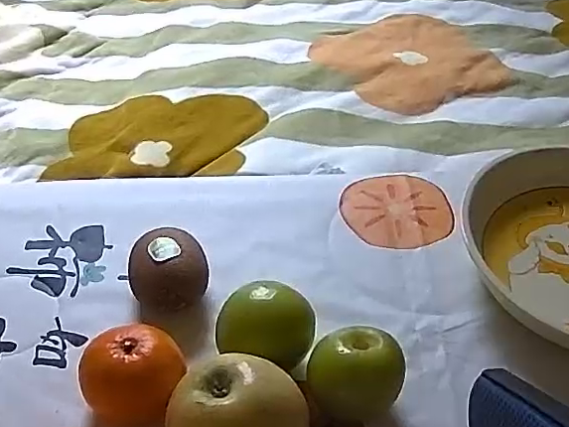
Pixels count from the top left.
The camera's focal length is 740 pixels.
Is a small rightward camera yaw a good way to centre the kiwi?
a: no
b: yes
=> a
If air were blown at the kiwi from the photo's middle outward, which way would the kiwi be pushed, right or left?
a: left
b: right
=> a
